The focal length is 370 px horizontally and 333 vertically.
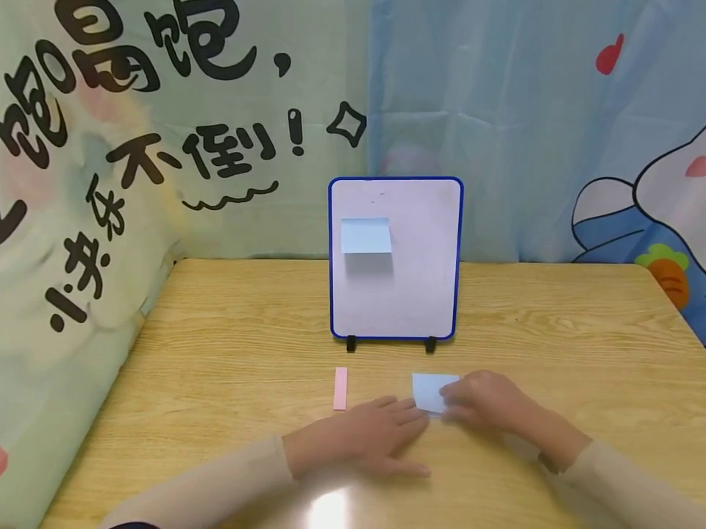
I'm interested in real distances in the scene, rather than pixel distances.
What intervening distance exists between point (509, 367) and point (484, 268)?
256mm

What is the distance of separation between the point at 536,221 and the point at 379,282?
0.347 m

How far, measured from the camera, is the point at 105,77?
0.522m

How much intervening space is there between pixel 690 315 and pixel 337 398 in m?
0.686

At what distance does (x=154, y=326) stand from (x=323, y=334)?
31.7 centimetres

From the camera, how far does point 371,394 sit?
1.980ft

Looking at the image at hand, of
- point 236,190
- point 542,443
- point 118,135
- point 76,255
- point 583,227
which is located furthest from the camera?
point 583,227

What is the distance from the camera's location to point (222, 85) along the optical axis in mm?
522

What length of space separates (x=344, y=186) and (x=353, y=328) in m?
0.266

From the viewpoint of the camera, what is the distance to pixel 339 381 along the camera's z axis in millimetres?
616

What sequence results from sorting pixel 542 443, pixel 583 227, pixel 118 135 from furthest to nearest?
pixel 583 227
pixel 118 135
pixel 542 443

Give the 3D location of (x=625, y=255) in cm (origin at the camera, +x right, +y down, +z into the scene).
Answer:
(57.3, -2.0, 78.4)

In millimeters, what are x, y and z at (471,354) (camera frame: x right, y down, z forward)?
(205, 173, 646)

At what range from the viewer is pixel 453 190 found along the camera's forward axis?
585 mm

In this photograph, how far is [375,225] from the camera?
1.989 ft

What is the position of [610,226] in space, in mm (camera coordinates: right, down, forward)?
(506, -83, 733)

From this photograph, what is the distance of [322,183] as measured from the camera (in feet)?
2.220

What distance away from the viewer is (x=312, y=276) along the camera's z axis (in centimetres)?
79.2

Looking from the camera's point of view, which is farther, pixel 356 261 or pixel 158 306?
pixel 158 306

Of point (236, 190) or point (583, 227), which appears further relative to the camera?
point (583, 227)

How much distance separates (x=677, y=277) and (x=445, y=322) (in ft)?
1.657

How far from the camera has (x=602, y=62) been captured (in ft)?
1.575

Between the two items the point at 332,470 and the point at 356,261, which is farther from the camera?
the point at 356,261
